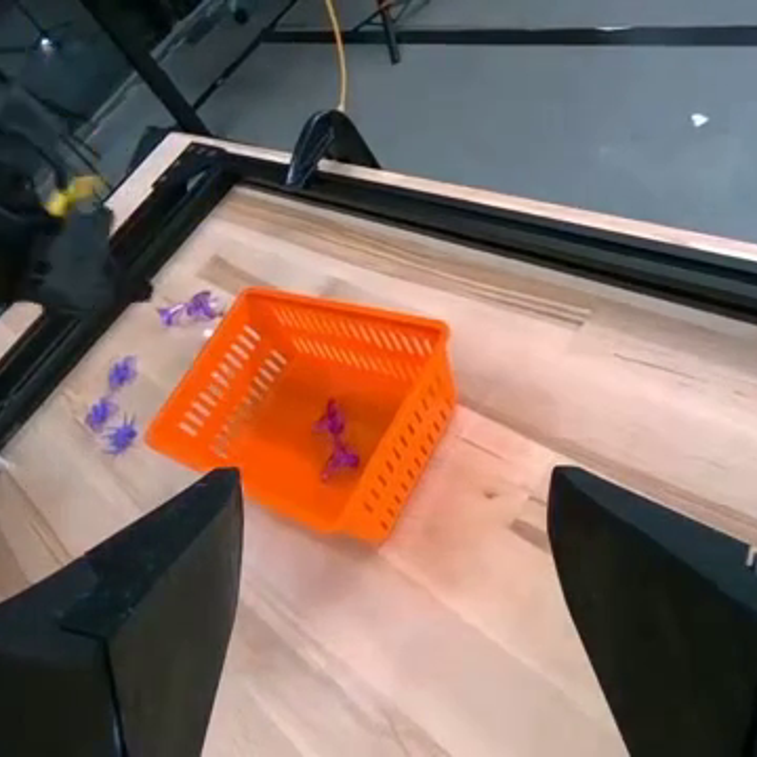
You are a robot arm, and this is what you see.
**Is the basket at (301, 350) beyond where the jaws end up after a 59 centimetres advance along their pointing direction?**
No

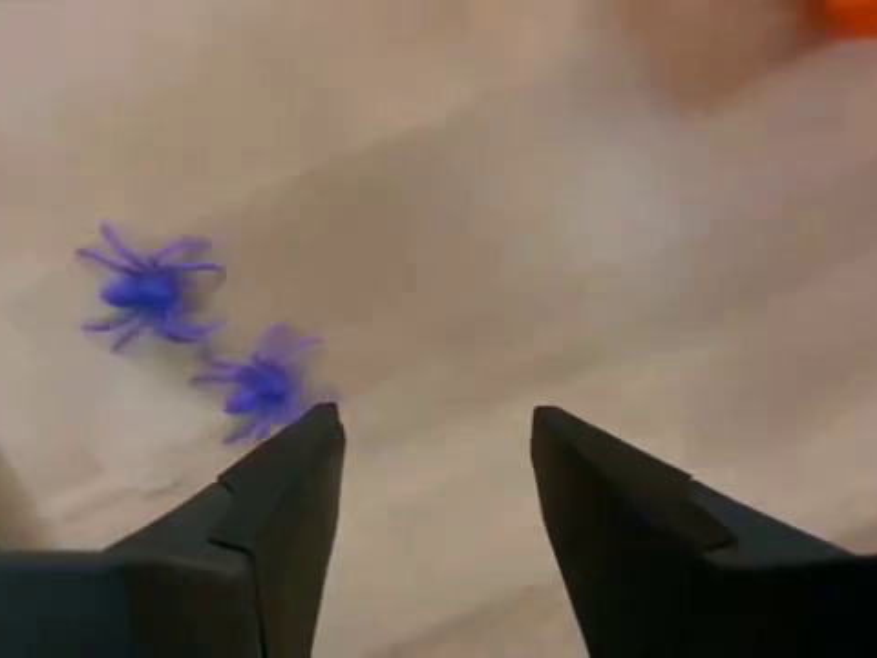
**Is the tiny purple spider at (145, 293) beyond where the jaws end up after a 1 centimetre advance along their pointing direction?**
Yes

